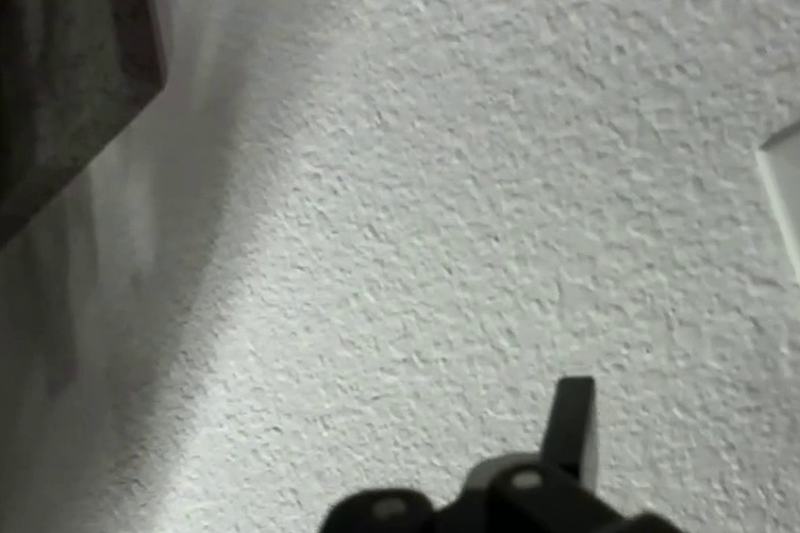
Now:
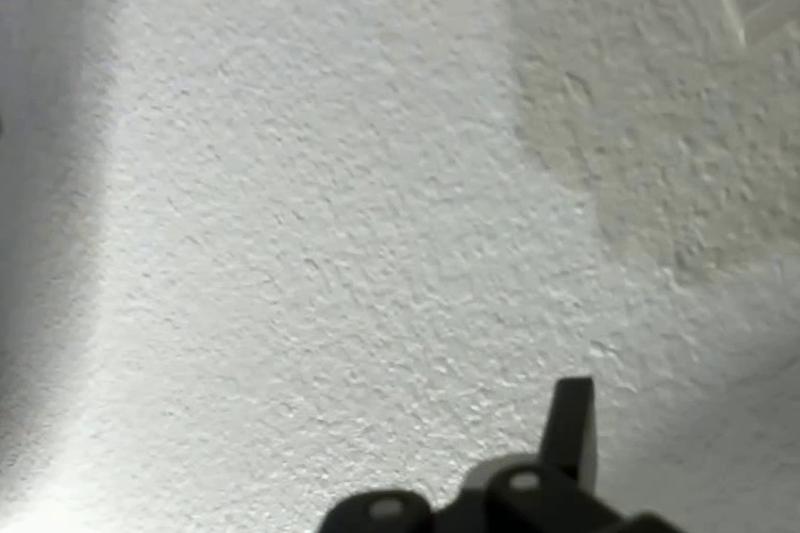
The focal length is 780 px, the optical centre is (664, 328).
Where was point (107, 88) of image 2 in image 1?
[201, 392]
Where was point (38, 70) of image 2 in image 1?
[133, 351]
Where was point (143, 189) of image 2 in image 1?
[215, 501]
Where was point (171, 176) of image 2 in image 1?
[250, 500]
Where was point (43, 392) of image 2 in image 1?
out of view
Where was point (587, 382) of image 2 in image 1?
on the gripper
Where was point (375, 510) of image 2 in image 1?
on the gripper
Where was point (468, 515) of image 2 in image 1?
on the gripper
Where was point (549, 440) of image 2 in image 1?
on the gripper
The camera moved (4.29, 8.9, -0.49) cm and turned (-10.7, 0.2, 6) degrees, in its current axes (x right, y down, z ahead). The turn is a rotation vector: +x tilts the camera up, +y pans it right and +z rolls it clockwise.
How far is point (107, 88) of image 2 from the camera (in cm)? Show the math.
Same point in image 1: (201, 392)
Lens distortion: small
With the camera's turn undone = (201, 392) rotated by (10.7, -0.2, -6) degrees = (201, 294)
Parallax in y = 294 - 88 = 206 px
Pixels from centre = 294 - 328 = -34 px
Depth = (focal length × move down - pixels from centre × move ahead) / parallax = (780 × 8.9 - (-34) × (-0.49)) / 206 = (6942 - 16.66) / 206 = 6925.34 / 206 = 33.6 cm
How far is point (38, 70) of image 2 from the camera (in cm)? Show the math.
Same point in image 1: (133, 351)
Lens distortion: small
With the camera's turn undone = (133, 351) rotated by (10.7, -0.2, -6) degrees = (124, 261)
Parallax in y = 261 - 70 = 191 px
Pixels from centre = 261 - 328 = -67 px
Depth = (focal length × move down - pixels from centre × move ahead) / parallax = (780 × 8.9 - (-67) × (-0.49)) / 191 = (6942 - 32.83) / 191 = 6909.17 / 191 = 36.2 cm
